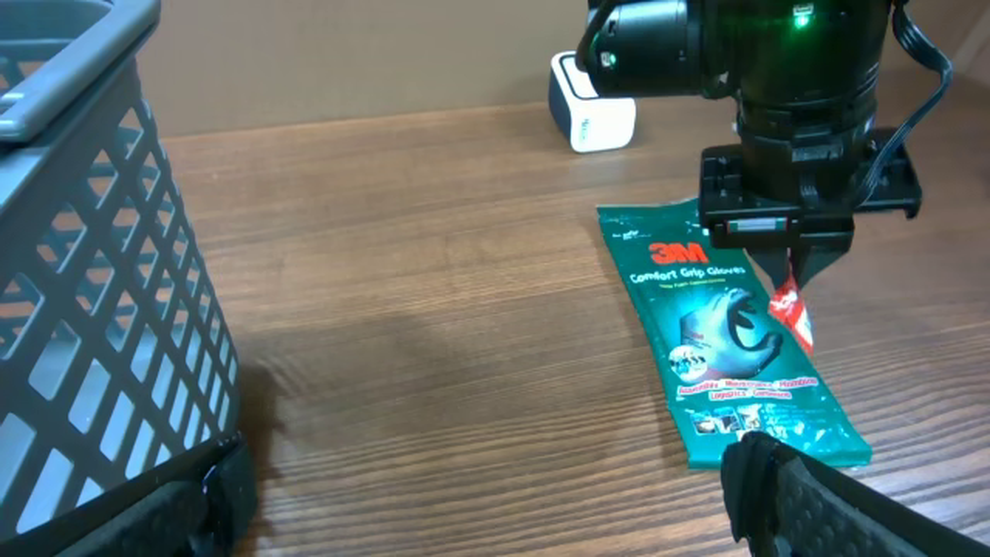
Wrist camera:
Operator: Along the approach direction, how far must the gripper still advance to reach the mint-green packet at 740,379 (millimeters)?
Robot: about 251 mm
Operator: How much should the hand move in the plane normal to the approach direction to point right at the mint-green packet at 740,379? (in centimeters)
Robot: 19.3 cm right, 17.3 cm down
